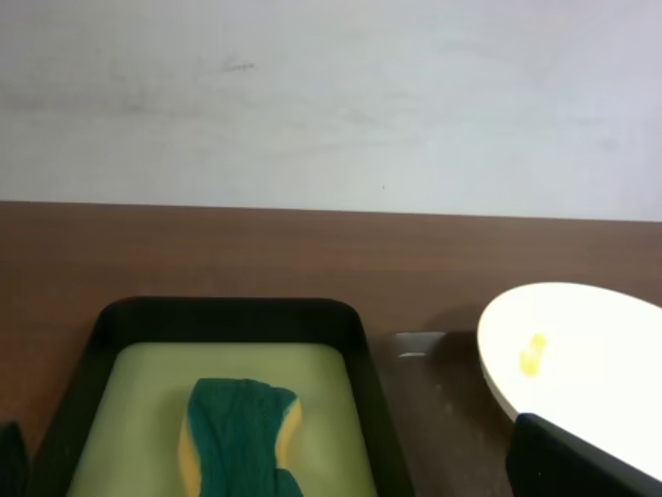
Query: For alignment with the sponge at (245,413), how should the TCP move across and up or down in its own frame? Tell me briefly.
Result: Shift 1.5 centimetres left and 12.8 centimetres down.
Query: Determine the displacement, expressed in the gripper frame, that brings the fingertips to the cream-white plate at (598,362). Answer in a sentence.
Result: Move the gripper 25.4 centimetres right, 15.6 centimetres down and 23.5 centimetres forward.
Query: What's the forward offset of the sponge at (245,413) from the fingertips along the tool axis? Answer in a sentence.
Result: The forward offset of the sponge at (245,413) from the gripper's fingertips along the gripper's axis is 14.8 centimetres.
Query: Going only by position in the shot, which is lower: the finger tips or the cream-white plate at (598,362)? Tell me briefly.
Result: In the shot, the finger tips appear lower than the cream-white plate at (598,362).
